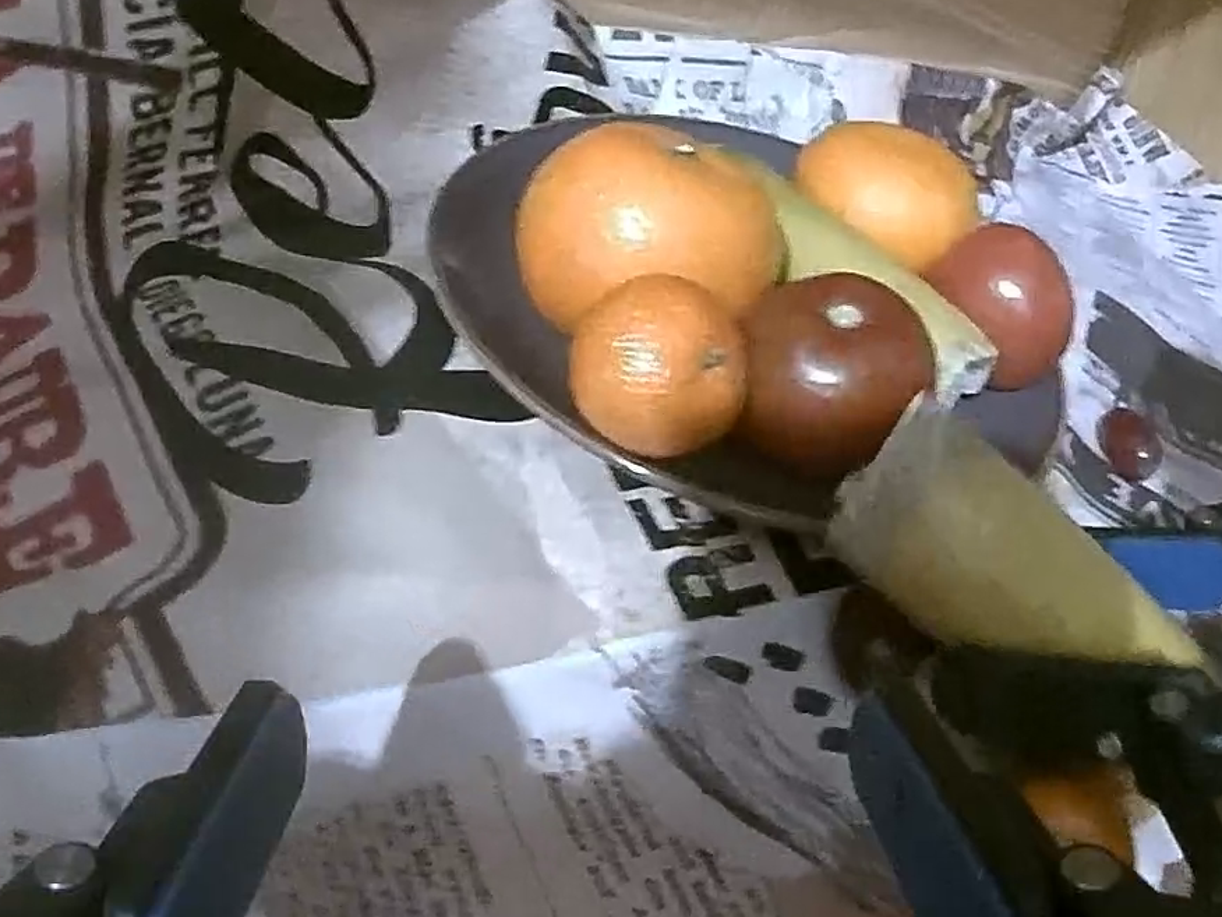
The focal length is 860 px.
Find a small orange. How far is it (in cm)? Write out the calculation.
Pixel: (660, 376)
Edge pixels: (657, 274), (657, 458)
Span in pixels = 458 - 274 = 184 px
Actual span: about 3.7 cm
Depth = focal length * actual span / span in pixels = 860 * 3.7 / 184 = 17.3 cm
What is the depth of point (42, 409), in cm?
18.2
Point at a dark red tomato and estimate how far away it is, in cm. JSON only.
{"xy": [839, 349], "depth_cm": 17.5}
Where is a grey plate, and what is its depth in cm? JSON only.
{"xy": [474, 211], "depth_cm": 23.9}
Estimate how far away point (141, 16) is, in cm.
17.4
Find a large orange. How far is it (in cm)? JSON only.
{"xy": [629, 198], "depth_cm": 18.6}
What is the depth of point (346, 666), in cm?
15.6
